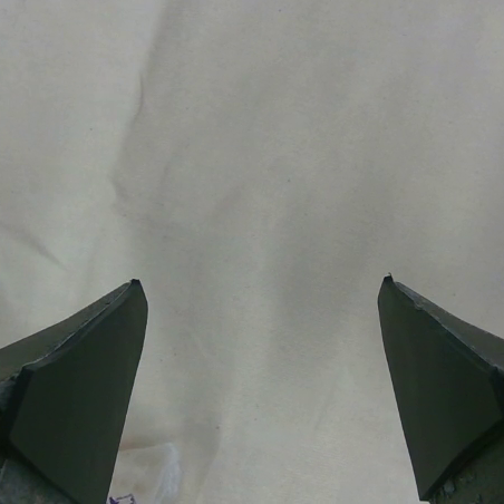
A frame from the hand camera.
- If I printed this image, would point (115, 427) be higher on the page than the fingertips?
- No.
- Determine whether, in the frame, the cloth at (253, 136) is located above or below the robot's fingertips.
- Above.
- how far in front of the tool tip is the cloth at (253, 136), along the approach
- 10.9cm.
